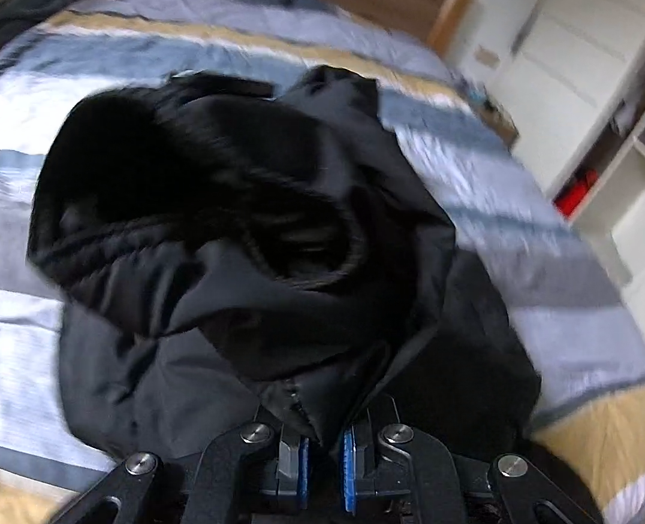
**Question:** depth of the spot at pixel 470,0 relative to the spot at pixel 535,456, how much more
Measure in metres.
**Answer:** The depth gap between the spot at pixel 535,456 and the farther spot at pixel 470,0 is 1.108 m.

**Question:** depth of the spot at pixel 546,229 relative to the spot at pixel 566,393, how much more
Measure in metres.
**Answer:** The depth gap between the spot at pixel 566,393 and the farther spot at pixel 546,229 is 0.325 m.

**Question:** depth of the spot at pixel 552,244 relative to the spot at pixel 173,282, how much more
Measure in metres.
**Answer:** The depth gap between the spot at pixel 173,282 and the farther spot at pixel 552,244 is 0.653 m.

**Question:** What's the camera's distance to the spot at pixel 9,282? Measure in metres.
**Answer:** The picture puts the spot at pixel 9,282 at a depth of 0.297 m.

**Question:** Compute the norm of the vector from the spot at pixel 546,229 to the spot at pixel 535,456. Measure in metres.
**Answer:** The spot at pixel 546,229 and the spot at pixel 535,456 sit about 0.626 m from each other.

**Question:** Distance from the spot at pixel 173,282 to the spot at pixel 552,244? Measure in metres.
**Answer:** Straight-line distance, the spot at pixel 552,244 to the spot at pixel 173,282: 0.864 m.

